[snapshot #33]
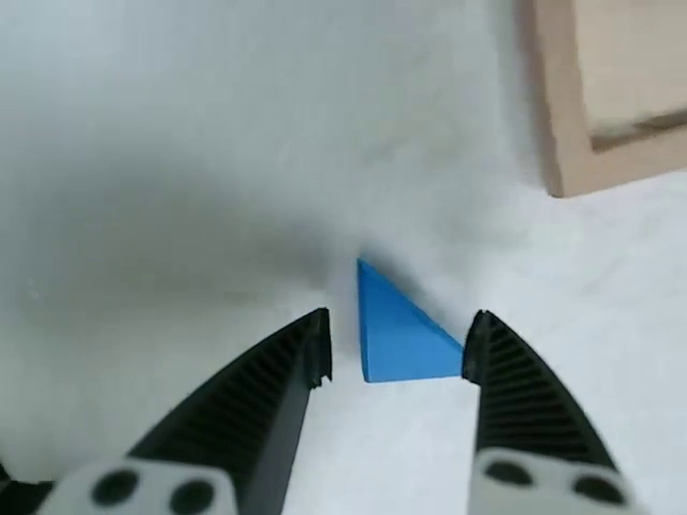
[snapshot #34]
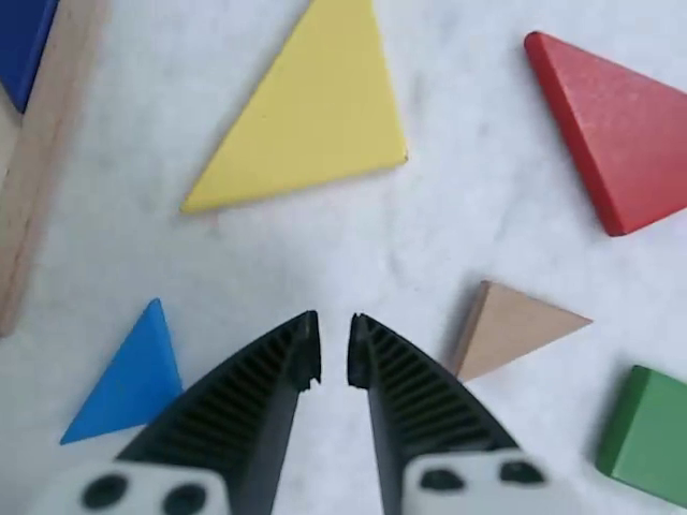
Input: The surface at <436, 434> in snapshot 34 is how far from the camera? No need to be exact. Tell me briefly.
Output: The camera is 87mm from the surface at <436, 434> in snapshot 34.
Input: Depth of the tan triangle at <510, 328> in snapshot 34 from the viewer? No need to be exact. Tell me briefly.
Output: Estimated at 145mm.
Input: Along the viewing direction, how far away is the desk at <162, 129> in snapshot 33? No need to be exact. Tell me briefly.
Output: It's about 126mm away.
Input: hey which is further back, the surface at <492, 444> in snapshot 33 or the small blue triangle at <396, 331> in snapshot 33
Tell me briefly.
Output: I think the small blue triangle at <396, 331> in snapshot 33.
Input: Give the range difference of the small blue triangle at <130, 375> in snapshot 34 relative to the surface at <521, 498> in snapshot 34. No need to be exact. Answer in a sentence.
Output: The small blue triangle at <130, 375> in snapshot 34 is farther by 74mm.
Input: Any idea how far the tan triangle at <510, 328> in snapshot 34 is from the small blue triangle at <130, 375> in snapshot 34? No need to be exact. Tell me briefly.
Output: 114mm or so.
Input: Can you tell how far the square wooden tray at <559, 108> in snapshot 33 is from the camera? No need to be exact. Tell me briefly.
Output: It's about 122mm away.
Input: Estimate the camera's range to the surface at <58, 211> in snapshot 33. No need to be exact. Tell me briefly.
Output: Somewhere near 129mm.
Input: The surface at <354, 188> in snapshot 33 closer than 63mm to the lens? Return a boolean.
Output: false
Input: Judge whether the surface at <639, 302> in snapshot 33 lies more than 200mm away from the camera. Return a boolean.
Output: false
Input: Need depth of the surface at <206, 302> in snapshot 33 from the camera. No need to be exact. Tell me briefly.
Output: Somewhere near 136mm.
